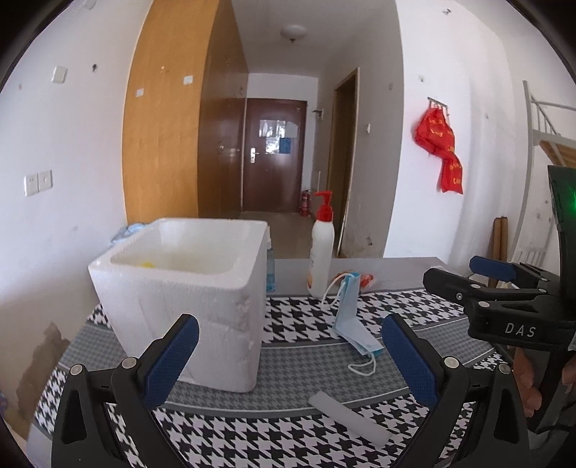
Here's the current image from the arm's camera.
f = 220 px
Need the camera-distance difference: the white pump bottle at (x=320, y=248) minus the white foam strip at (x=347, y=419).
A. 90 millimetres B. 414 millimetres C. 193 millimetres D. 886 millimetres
C. 193 millimetres
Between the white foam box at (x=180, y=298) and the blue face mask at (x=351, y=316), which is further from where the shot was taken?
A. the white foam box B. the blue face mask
B. the blue face mask
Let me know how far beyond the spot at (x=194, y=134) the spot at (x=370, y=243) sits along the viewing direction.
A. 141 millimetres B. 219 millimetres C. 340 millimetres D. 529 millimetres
D. 529 millimetres
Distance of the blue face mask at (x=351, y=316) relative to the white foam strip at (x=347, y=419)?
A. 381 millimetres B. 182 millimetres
B. 182 millimetres
